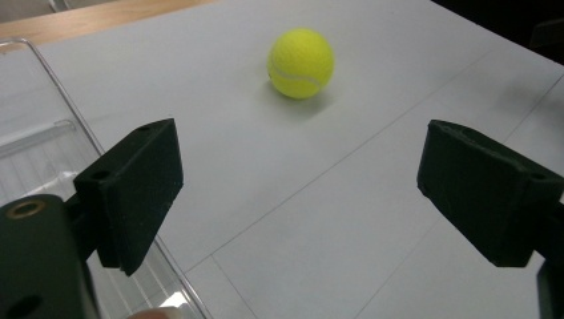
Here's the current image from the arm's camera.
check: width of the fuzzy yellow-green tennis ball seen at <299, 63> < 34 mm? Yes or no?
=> No.
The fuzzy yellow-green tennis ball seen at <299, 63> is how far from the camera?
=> About 261 mm.
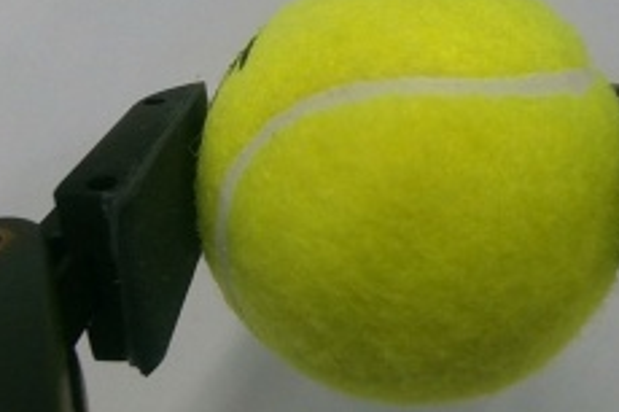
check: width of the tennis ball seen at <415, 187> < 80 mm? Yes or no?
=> Yes.
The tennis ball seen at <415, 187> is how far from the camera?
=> About 66 mm.
